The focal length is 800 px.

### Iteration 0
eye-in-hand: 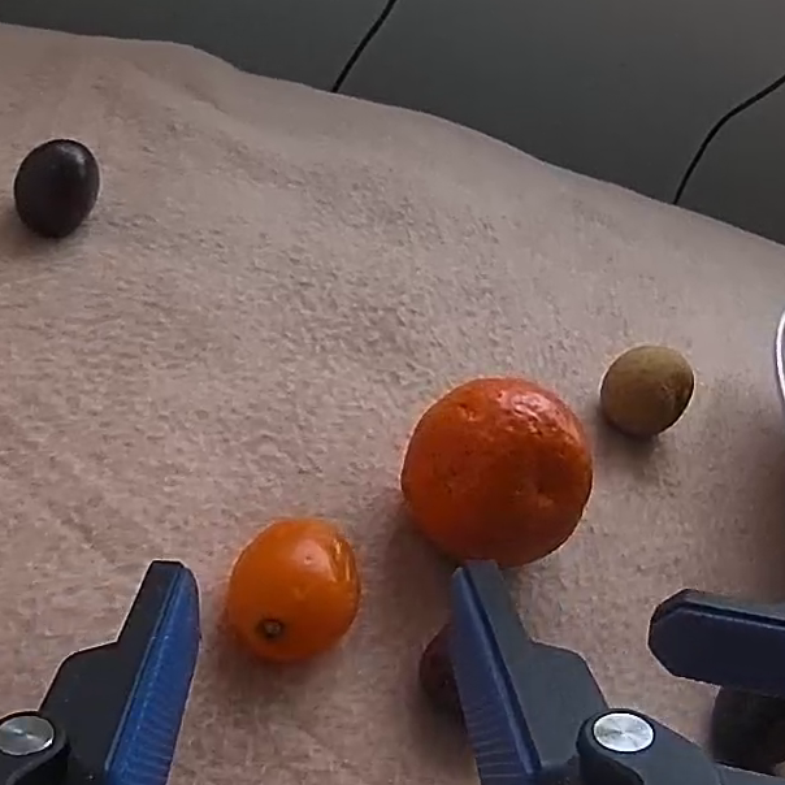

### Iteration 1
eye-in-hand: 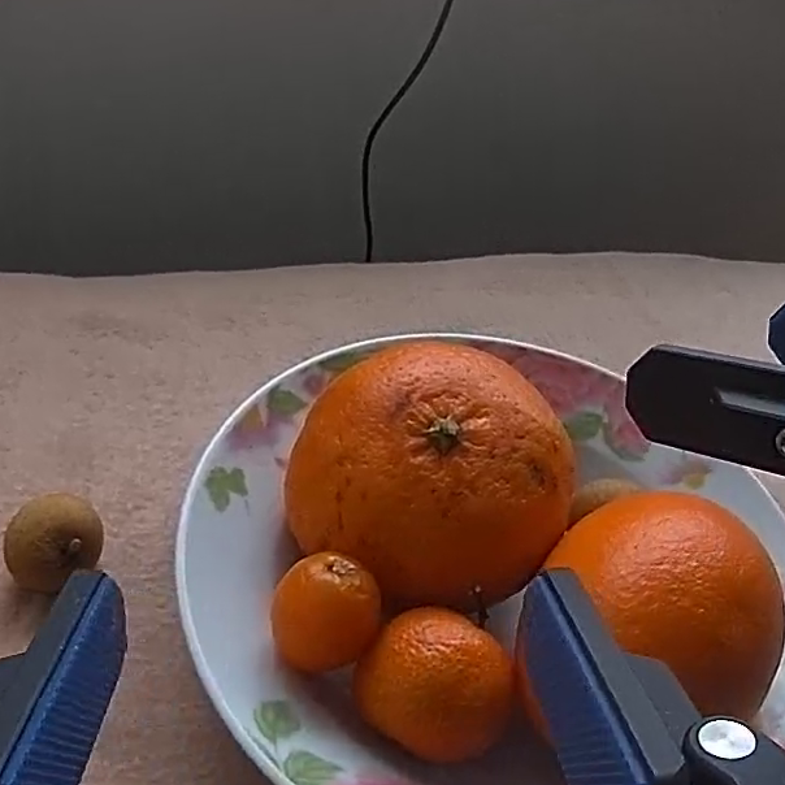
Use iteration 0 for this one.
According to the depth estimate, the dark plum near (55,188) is 19 centimetres from the camera.
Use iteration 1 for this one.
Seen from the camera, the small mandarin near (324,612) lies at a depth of 16 centimetres.
